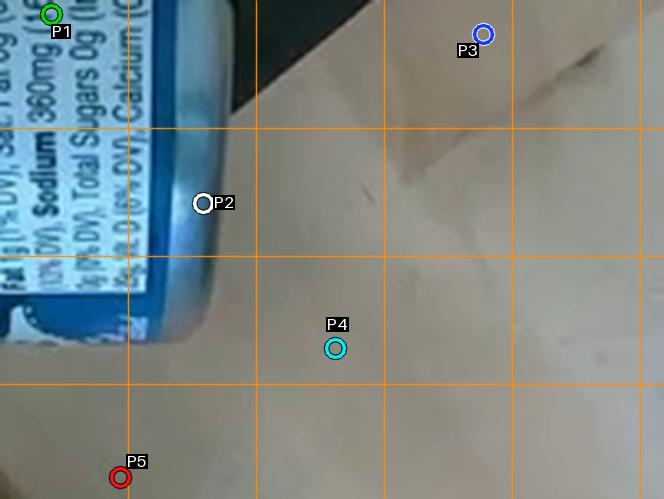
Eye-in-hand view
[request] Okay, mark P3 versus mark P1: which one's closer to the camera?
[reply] Mark P1.
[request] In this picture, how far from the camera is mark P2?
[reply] 8.5 centimeters.
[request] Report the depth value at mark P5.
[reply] 18.8 centimeters.
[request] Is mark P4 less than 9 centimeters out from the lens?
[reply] No.
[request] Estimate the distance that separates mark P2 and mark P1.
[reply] 1.9 centimeters.
